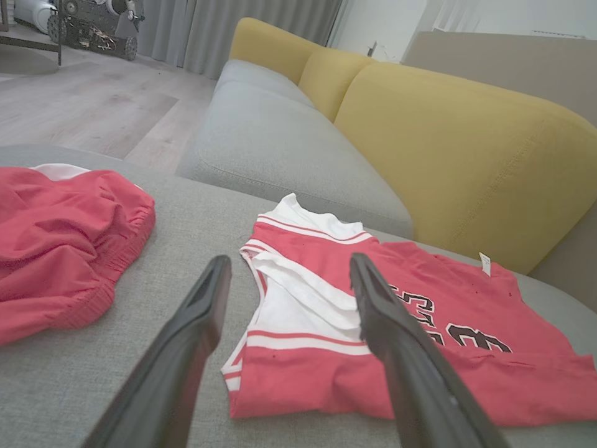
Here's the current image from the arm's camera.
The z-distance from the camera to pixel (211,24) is 10 ft.
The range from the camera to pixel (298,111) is 4 ft.
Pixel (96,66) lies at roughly 7 ft from the camera.
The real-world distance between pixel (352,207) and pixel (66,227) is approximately 2 ft.
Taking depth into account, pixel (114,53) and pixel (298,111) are 8 ft apart.
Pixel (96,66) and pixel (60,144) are 5 ft apart.
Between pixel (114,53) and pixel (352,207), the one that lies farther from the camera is pixel (114,53).
